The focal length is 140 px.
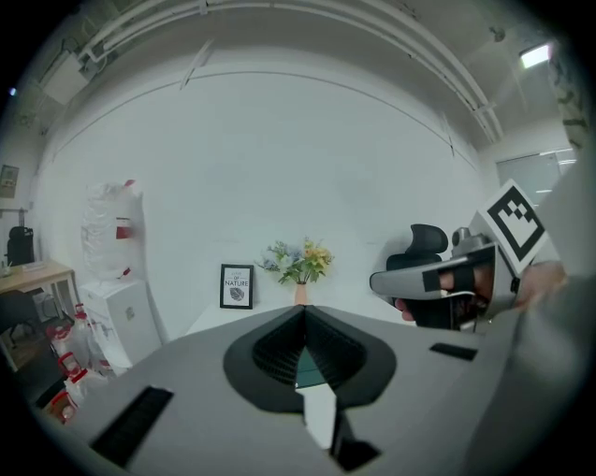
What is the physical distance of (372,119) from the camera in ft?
2.337

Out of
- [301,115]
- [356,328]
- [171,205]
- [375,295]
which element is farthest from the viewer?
[375,295]

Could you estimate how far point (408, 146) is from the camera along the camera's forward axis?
2.516 feet

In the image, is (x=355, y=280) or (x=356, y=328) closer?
(x=356, y=328)

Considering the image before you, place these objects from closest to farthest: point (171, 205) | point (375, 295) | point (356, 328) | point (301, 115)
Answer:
point (356, 328)
point (171, 205)
point (301, 115)
point (375, 295)

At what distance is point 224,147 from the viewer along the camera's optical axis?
0.592 m

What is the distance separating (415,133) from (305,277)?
1385 millimetres

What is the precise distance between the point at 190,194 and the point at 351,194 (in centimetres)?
82.4

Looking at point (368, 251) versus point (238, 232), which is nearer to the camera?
point (238, 232)

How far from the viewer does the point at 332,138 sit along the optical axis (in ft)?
2.219

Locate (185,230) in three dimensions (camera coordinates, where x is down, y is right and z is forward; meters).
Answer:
(-0.036, -0.549, 0.586)

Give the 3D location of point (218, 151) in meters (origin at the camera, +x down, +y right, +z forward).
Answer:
(-0.437, -0.400, 0.590)

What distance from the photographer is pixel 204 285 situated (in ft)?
1.994

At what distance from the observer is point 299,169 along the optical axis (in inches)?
25.99

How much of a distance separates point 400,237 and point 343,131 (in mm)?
736

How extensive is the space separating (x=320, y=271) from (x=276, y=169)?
52.4 centimetres

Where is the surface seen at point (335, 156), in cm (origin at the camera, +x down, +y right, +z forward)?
(-43.9, 20.1, 68.4)

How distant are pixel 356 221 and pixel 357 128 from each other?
1.921 ft

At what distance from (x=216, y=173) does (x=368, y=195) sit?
804 millimetres

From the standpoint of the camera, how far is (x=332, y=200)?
695mm

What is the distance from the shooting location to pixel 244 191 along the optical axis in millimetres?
626

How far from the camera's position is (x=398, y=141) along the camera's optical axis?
29.51 inches

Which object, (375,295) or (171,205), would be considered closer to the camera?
(171,205)
